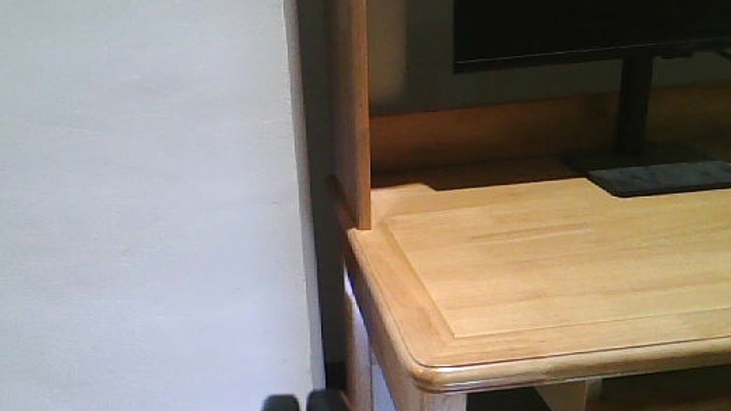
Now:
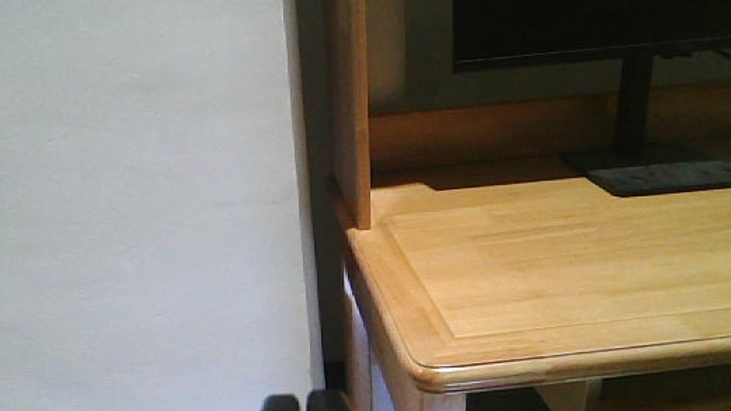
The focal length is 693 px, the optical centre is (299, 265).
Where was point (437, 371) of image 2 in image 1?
[437, 370]
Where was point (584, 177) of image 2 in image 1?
[584, 177]
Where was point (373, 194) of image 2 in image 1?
[374, 194]
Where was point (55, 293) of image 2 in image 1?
[56, 294]
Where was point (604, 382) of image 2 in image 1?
[603, 381]
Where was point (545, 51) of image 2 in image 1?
[545, 51]
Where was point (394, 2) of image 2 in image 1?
[395, 2]
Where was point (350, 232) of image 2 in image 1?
[350, 232]
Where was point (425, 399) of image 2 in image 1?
[426, 398]
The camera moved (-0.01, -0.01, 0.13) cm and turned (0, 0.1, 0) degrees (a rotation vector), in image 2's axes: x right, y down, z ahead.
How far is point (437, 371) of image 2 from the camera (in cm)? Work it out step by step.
Same point in image 1: (437, 370)
Lens distortion: small
With the camera's turn undone = (437, 370) rotated by (0, -0.1, 0) degrees = (436, 370)
Disparity in x = 436 - 437 = -1 px, too small to triangulate
Depth ≈ 51.9 cm
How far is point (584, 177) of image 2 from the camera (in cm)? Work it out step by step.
Same point in image 1: (584, 177)
Lens distortion: small
With the camera's turn undone = (584, 177) rotated by (0, -0.1, 0) degrees = (583, 177)
Disparity in x = 583 - 584 = -1 px, too small to triangulate
Depth ≈ 89.4 cm
